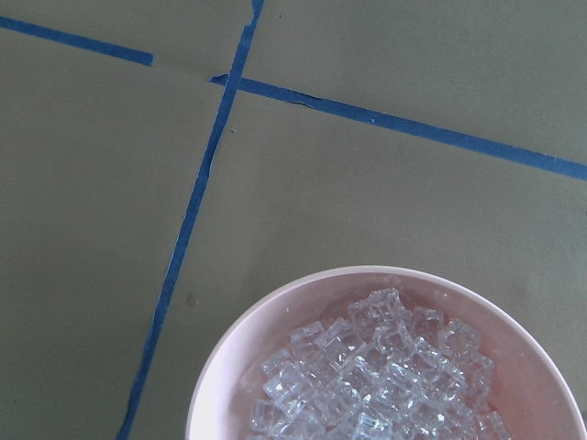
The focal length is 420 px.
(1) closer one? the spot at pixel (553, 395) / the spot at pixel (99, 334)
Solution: the spot at pixel (553, 395)
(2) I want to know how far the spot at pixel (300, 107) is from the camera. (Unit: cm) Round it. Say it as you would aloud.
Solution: thirty-three centimetres
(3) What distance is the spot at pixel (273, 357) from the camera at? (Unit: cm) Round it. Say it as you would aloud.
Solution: twenty-nine centimetres
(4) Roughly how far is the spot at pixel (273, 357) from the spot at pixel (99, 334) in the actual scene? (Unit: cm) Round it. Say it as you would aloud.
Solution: sixteen centimetres
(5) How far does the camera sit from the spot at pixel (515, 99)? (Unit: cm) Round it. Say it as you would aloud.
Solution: thirty centimetres
